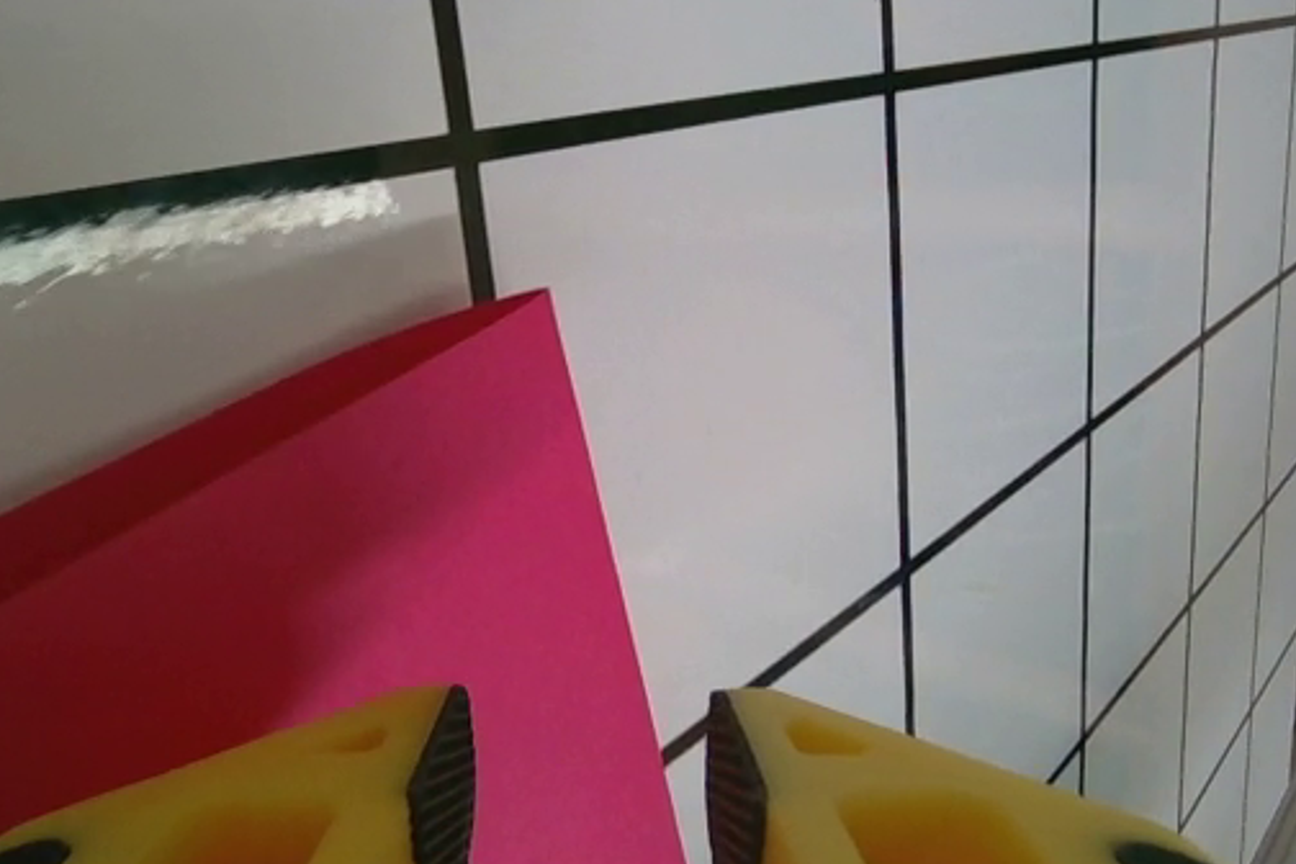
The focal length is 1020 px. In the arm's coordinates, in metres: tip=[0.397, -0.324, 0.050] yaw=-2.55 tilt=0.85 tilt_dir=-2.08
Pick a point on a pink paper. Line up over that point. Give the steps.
Pink paper: at (407, 536)
Where the gripper would land: (414, 650)
Offset right in the picture ≈ -0.001 m
Offset up in the picture ≈ 0.014 m
Picture right, in the arm's axes = (cos(yaw), sin(yaw)) = (cos(-2.55), sin(-2.55)) = (-0.830, -0.558)
Picture up, in the arm's axes = (-sin(yaw), cos(yaw)) = (0.558, -0.830)
Move = offset right × picture right + offset up × picture up = -0.001 × (-0.830, -0.558) + 0.014 × (0.558, -0.830) = (0.009, -0.011) m
Target = tip + move = (0.397, -0.324) + (0.009, -0.011) = (0.406, -0.335) m
Length of the move = √(0.009² + (-0.011)²) = 0.014 m
Lined up before the move (within 0.02 m)? 0.014 < 0.02, so yes
